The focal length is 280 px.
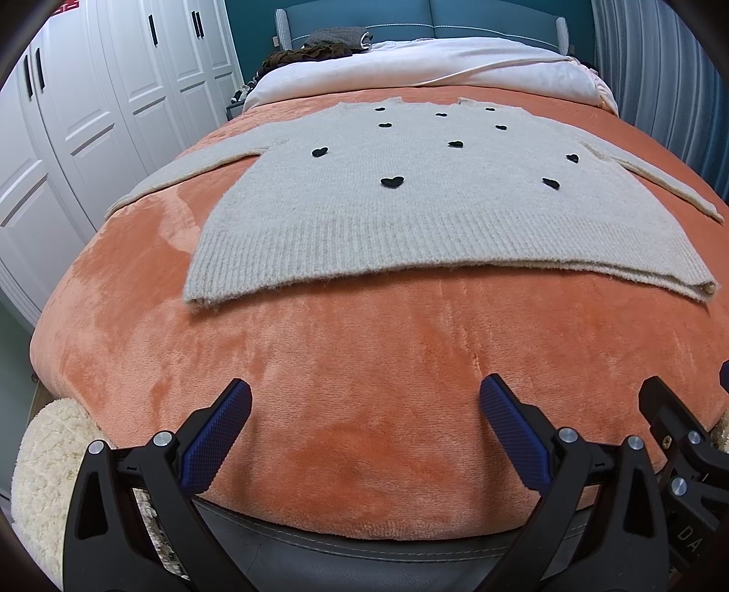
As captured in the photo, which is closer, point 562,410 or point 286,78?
point 562,410

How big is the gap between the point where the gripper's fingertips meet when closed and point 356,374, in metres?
0.005

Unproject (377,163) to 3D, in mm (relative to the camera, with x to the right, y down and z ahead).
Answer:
(14, -131, 257)

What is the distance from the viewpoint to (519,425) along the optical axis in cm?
7.3

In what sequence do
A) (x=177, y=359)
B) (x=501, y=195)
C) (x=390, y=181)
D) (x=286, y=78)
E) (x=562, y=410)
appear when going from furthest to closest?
1. (x=286, y=78)
2. (x=390, y=181)
3. (x=501, y=195)
4. (x=177, y=359)
5. (x=562, y=410)

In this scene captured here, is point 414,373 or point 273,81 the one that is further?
point 273,81

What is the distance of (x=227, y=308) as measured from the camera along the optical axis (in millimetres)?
163

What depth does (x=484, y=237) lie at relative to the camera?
0.167 metres

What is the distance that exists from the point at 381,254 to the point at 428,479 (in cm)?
12.2

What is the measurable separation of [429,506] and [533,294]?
125 mm

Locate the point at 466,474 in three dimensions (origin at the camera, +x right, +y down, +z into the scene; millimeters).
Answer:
(42, 73, 91)

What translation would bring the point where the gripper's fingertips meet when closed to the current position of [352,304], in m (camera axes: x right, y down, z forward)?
(-0.006, -0.030, 0.024)

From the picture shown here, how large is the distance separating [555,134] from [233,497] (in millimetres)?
572

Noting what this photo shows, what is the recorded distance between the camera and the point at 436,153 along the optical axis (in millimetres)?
267

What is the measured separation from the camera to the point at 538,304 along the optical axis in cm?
13.7

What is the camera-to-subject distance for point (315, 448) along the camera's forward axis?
106 millimetres

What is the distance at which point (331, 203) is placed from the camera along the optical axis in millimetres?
211

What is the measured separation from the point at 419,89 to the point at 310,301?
0.871 metres

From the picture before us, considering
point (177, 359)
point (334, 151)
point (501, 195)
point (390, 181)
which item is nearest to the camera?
point (177, 359)

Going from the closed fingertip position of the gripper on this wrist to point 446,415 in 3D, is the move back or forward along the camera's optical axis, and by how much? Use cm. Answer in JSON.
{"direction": "back", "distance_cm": 2.0}

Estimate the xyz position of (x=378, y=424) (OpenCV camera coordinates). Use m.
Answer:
(0.006, 0.055, 0.111)

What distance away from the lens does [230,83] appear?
1.406 m

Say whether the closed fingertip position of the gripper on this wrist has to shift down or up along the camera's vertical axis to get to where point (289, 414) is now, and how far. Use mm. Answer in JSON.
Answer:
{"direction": "down", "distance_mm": 20}

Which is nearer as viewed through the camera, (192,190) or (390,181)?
(390,181)

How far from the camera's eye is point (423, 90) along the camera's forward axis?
2.211 feet

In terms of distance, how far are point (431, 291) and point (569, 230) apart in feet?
0.413

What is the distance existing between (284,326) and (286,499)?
0.091 meters
